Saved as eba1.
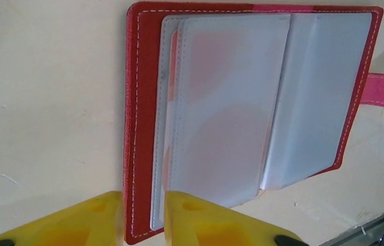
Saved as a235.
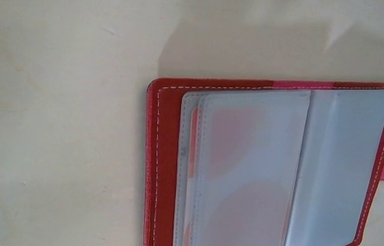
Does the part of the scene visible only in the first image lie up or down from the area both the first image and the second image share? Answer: Down.
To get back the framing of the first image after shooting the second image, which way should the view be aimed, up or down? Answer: Down.
